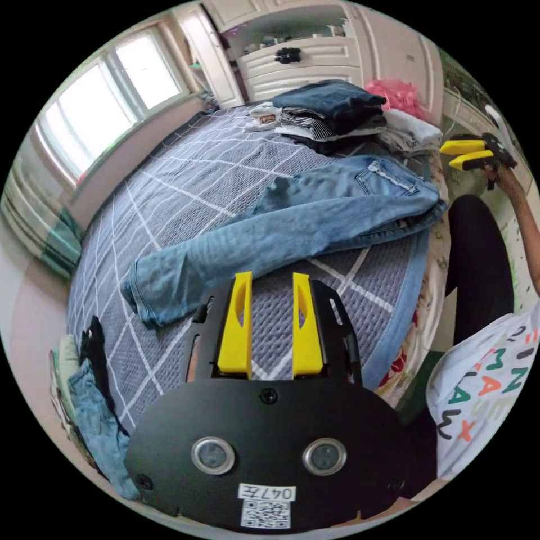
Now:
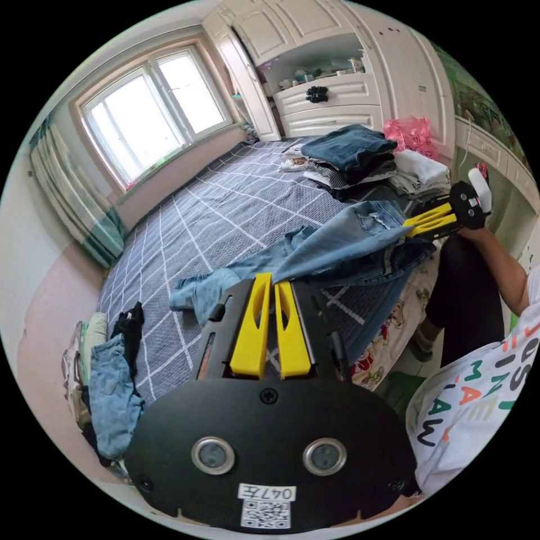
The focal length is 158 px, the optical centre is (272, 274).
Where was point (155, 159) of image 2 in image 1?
[105, 146]
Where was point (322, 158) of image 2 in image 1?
[302, 106]
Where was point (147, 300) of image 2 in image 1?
[102, 312]
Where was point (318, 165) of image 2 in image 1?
[294, 116]
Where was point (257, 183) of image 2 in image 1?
[219, 147]
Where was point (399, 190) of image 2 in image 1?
[392, 147]
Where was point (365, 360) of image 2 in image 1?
[399, 359]
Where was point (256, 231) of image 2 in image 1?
[221, 198]
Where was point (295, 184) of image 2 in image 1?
[265, 142]
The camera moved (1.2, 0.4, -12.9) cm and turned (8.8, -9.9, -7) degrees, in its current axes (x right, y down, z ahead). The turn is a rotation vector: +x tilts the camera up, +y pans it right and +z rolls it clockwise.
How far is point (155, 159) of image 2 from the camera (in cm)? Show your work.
Same point in image 1: (105, 146)
Lens distortion: too large to triangulate
Depth ≈ 120.4 cm
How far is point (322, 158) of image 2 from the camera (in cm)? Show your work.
Same point in image 1: (302, 106)
Lens distortion: too large to triangulate
Depth ≈ 45.1 cm
